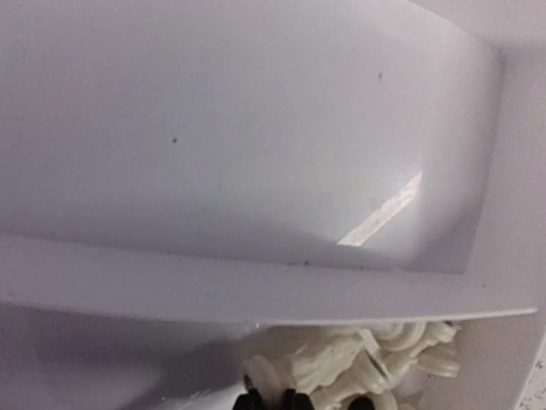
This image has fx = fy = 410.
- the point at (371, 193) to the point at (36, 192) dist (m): 0.08
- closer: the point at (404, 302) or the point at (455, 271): point at (404, 302)
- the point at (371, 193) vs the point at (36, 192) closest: point at (36, 192)
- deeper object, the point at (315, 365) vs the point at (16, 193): point at (315, 365)
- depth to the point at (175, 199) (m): 0.09
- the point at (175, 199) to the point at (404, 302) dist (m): 0.06
